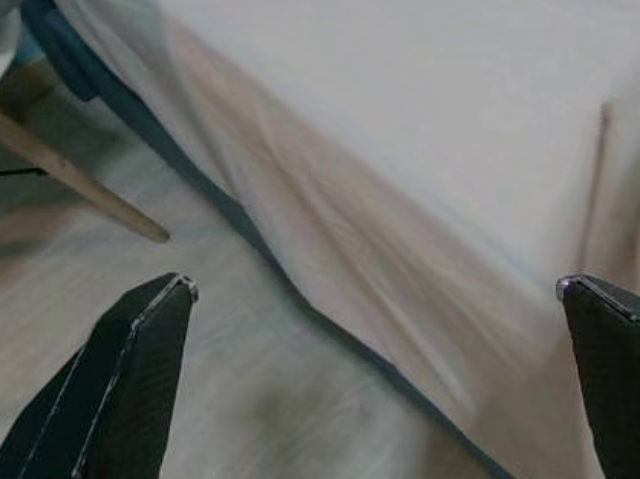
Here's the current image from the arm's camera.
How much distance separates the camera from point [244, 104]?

~49.1 centimetres.

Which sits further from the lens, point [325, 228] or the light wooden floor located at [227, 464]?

The light wooden floor located at [227, 464].

